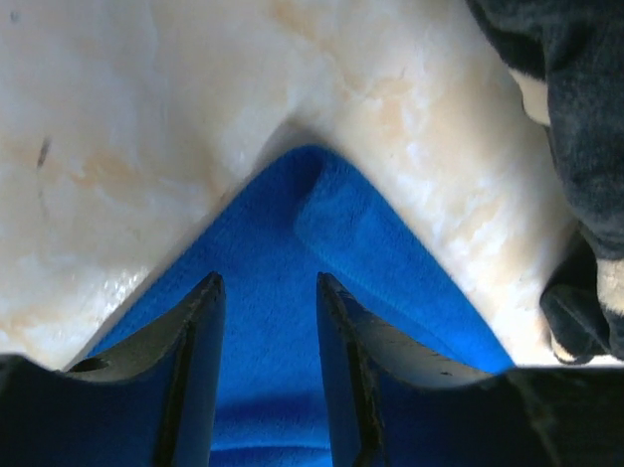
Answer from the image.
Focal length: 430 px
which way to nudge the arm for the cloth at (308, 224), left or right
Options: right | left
right
